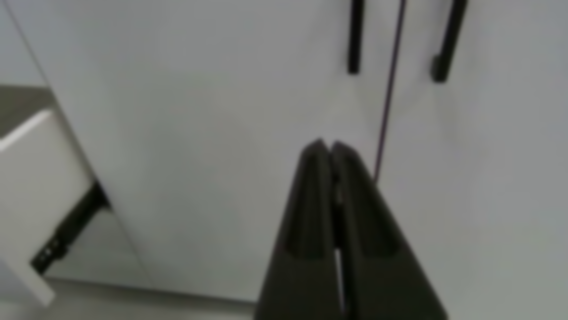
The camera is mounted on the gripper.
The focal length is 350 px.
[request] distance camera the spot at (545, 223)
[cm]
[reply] Roughly 39.7 cm from the viewpoint.
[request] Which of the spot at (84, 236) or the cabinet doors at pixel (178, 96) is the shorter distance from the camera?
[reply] The nearer one is the cabinet doors at pixel (178, 96).
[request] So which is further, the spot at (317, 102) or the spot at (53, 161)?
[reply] The more distant is the spot at (53, 161).
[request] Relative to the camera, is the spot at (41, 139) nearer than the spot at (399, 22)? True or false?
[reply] False
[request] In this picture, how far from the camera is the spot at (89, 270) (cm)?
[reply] About 66.8 cm from the camera.
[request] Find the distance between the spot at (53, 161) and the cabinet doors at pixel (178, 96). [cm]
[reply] Approximately 19.9 cm.
